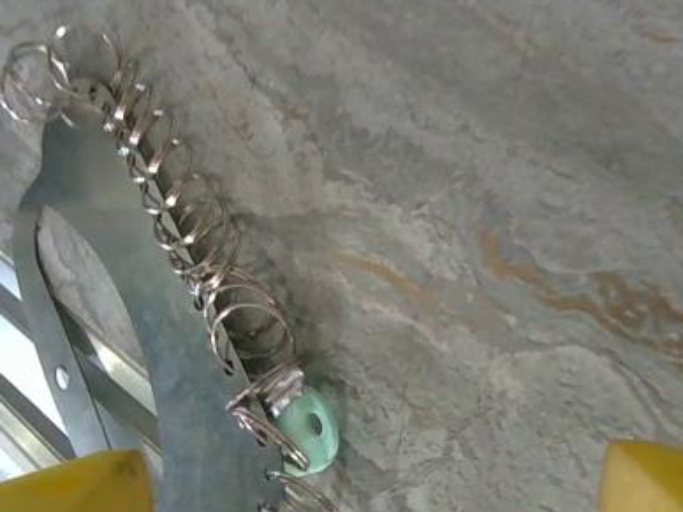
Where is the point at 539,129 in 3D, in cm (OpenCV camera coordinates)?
(4.2, -2.7, 14.4)

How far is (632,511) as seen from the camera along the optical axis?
0.08m

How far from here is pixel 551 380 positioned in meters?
0.15

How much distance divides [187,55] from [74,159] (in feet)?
0.18

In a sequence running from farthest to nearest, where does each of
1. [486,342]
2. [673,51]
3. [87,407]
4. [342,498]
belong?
[87,407], [342,498], [486,342], [673,51]

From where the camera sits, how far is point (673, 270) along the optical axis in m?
0.13

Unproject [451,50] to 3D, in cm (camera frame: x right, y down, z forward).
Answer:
(2.5, -4.7, 15.3)

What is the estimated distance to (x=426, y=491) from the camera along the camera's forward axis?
16.4 cm

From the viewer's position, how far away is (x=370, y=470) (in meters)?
0.17

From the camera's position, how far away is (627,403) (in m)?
0.14

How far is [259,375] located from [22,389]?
0.374 feet

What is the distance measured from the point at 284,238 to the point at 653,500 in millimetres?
120

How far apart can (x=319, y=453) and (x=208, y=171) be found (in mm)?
82

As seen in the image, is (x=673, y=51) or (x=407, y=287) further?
(x=407, y=287)

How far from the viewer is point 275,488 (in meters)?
0.18

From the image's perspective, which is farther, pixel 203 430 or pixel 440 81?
pixel 203 430

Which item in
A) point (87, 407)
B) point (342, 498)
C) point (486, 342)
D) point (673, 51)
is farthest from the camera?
point (87, 407)

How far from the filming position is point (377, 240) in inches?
6.57

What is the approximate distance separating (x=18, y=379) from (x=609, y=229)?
0.21m

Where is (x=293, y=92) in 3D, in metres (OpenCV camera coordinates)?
(-0.013, -0.043, 0.178)

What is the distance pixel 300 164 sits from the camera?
178 millimetres

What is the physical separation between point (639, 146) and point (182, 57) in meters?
0.13

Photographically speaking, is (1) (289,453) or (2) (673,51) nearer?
(2) (673,51)
